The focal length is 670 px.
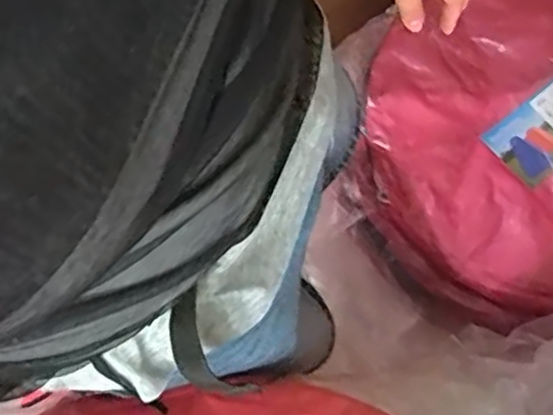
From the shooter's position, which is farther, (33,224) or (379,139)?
(379,139)

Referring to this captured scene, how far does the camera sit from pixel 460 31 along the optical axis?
1.00 m

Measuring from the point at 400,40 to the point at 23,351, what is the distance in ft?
2.66

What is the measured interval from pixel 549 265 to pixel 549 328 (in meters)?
0.31

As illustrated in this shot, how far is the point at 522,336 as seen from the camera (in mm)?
646

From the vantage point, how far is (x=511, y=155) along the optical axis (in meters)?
0.97

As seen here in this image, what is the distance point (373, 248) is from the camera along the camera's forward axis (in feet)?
3.23

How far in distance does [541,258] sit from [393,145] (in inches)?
10.46

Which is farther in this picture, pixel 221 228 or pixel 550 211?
pixel 550 211

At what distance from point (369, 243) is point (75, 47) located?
0.82 meters

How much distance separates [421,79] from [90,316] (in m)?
0.79

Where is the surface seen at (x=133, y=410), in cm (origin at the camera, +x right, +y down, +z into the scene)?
(-9.9, 14.2, 48.5)

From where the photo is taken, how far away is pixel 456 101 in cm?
98.7

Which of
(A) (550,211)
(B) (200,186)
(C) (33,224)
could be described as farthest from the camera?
(A) (550,211)

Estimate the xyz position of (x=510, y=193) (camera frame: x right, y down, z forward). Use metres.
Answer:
(0.345, -0.020, 0.957)

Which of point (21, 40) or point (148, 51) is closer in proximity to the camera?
point (21, 40)

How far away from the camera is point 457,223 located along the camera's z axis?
942 millimetres

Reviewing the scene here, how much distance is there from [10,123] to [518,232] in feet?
2.84

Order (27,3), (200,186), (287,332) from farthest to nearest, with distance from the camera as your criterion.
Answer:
(287,332) > (200,186) > (27,3)

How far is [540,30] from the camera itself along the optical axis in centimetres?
100.9

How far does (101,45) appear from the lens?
7.70 inches

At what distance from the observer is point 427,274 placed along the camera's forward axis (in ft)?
3.11

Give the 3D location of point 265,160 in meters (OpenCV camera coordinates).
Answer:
(-0.005, -0.022, 0.319)
